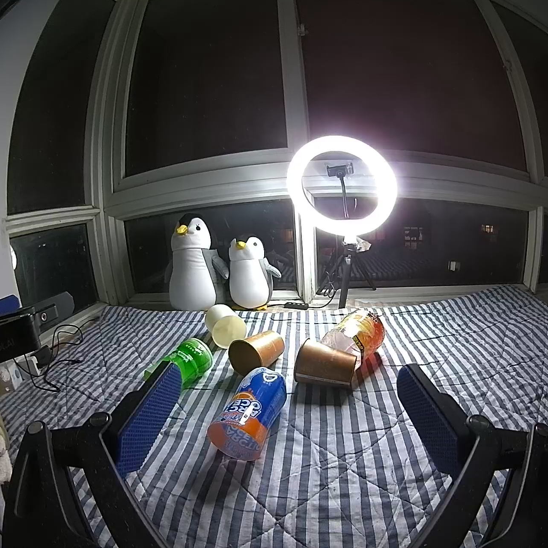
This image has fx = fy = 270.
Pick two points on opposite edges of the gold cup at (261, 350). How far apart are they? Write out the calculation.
Physical size: about 10.4 cm
Edge pixels: (229, 361), (284, 344)
Size in pixels = sqrt((284 - 229)^2 + (361 - 344)^2) = 58 px
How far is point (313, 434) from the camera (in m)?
0.307
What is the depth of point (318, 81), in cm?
63.2
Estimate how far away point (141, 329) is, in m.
0.631
